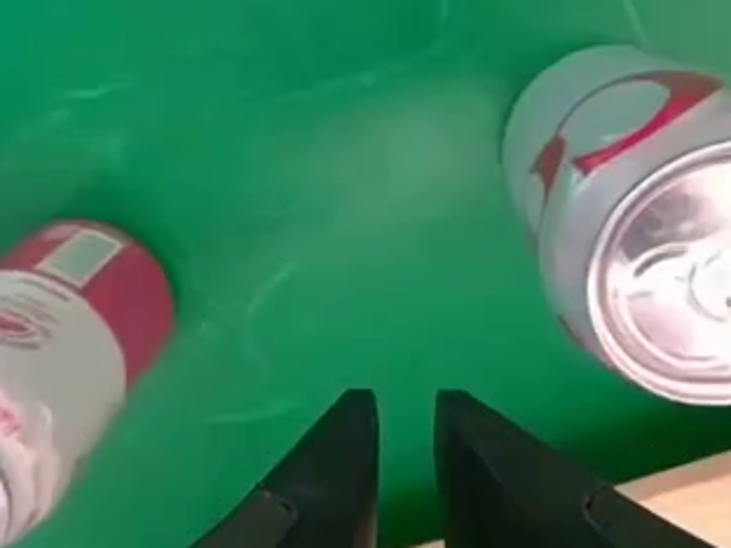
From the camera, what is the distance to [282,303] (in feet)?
0.987

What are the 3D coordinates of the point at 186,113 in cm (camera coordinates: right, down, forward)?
(-6.5, -5.8, 27.7)

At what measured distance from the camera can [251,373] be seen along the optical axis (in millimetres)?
314

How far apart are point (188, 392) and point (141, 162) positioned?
0.099 meters

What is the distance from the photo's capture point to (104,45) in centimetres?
27.2

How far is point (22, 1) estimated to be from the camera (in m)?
0.271

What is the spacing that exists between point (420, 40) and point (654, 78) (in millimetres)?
96

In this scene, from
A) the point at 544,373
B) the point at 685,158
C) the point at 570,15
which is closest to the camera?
the point at 685,158

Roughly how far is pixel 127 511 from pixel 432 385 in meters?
0.163

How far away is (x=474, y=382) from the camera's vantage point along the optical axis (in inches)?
11.95

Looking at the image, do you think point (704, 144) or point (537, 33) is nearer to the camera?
point (704, 144)

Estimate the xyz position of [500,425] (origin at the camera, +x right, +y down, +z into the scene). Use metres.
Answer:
(0.016, 0.018, 0.092)

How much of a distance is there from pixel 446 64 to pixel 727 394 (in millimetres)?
147

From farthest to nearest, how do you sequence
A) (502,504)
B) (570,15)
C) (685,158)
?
(570,15), (685,158), (502,504)

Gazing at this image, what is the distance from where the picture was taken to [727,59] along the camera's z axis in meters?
0.251

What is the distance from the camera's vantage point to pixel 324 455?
0.081 m

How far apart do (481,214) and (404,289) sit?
41 mm

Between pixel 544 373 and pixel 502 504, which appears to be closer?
pixel 502 504

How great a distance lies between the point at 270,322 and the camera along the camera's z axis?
30.5 cm

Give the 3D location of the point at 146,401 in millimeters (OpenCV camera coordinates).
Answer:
(-95, 56, 327)

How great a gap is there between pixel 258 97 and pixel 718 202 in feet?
0.558

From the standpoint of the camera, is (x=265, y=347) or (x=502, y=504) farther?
(x=265, y=347)

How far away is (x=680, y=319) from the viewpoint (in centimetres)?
15.7
